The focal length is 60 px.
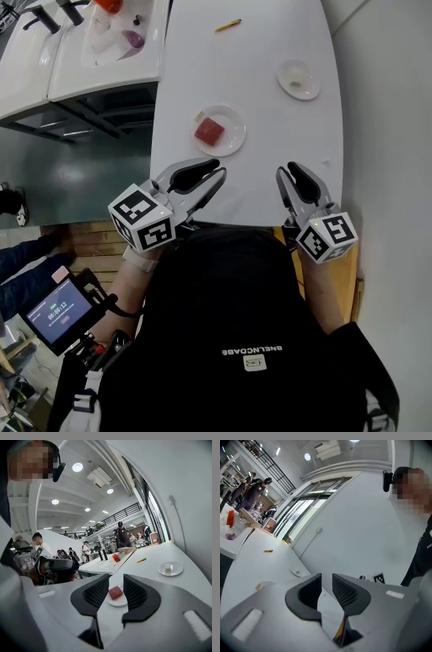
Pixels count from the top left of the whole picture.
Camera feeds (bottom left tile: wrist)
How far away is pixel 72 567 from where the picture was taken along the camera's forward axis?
19.7 centimetres

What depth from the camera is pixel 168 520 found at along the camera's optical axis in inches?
21.87

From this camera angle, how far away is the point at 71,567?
196mm

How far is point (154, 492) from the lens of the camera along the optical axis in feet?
1.959

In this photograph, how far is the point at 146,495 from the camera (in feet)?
5.499

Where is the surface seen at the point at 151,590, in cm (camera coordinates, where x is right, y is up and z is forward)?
(4.6, -5.0, 4.7)

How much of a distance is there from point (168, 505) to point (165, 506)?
0.246 ft

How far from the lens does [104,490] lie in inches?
157.23

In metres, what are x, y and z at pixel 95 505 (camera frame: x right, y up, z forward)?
(-1.094, 3.927, 5.432)

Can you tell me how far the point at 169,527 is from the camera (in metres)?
0.591

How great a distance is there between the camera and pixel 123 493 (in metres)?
4.245

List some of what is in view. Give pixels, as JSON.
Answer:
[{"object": "meat", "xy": [116, 592]}]
